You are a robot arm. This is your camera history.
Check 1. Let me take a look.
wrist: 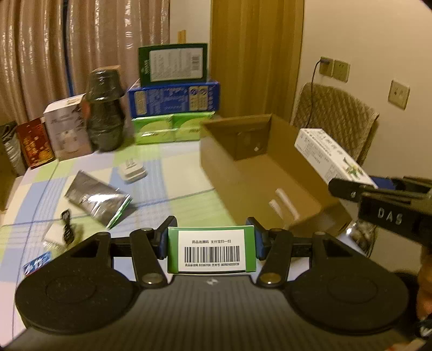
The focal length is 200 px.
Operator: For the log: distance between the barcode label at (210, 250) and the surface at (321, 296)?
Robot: 7.3 cm
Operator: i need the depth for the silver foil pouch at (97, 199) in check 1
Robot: 36.2 cm
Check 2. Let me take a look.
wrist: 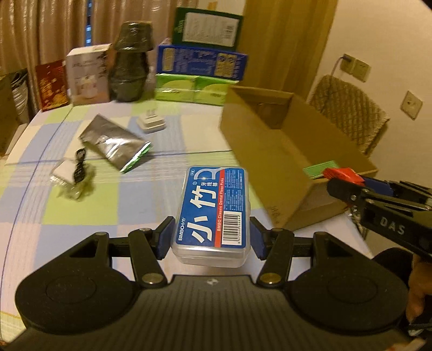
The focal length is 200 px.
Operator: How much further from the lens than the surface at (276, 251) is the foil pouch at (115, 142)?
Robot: 29.0 cm
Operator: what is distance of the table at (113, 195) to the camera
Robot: 32.5 cm
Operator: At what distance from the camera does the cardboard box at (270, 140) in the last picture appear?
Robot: 31.1 cm
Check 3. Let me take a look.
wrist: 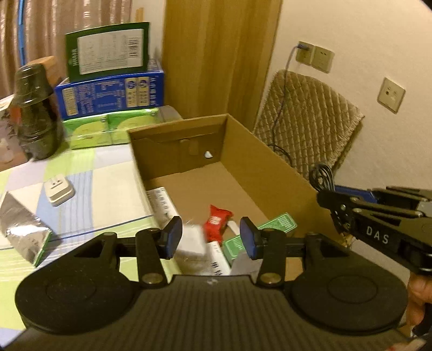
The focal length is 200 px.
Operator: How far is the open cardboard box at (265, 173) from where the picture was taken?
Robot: 35.1 cm
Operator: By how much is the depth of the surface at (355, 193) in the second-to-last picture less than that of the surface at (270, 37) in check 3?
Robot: 55.0 cm
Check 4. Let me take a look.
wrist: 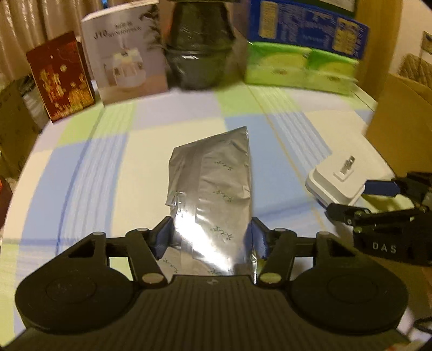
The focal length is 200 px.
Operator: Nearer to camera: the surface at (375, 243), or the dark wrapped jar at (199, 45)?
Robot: the surface at (375, 243)
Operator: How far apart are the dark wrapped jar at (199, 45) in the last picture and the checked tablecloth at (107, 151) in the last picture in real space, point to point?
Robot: 21.7 cm
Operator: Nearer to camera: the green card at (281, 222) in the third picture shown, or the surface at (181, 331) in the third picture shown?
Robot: the surface at (181, 331) in the third picture shown
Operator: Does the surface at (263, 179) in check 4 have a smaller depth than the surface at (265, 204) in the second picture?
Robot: yes
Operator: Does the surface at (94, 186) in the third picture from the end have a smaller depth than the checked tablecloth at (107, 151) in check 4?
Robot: no
